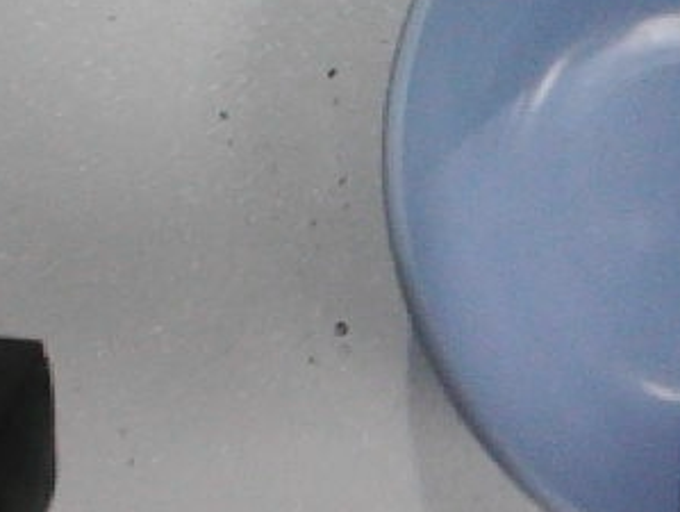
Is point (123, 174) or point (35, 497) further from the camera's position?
point (123, 174)

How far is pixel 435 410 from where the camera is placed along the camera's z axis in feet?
0.748

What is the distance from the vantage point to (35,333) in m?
0.228

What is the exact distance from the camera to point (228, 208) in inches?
9.07

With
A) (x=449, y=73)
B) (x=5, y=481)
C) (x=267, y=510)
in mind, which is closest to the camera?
(x=5, y=481)

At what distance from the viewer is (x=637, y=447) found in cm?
21.1

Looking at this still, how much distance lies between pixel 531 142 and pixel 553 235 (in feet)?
0.065

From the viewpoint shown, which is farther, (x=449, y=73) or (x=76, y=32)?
(x=76, y=32)

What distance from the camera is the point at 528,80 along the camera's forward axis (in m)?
0.224

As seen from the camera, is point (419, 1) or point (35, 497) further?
point (419, 1)

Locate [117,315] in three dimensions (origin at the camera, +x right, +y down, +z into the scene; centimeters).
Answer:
(-4.5, 1.2, 22.9)

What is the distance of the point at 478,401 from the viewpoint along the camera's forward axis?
6.94 inches

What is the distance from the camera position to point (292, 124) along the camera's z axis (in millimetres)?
232

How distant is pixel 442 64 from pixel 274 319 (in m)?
0.066

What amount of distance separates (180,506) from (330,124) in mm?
82

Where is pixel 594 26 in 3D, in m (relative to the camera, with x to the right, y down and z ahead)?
(0.052, -0.047, 0.225)

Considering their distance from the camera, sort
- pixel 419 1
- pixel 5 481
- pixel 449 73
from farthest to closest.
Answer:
pixel 449 73 > pixel 419 1 > pixel 5 481

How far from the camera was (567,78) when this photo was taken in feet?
0.745

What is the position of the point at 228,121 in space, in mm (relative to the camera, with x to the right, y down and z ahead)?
(-23, -28, 232)

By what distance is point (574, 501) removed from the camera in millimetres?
172

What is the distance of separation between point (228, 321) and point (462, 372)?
6.8 cm

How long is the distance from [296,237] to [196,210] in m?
0.021

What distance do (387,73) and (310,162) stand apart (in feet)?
0.082
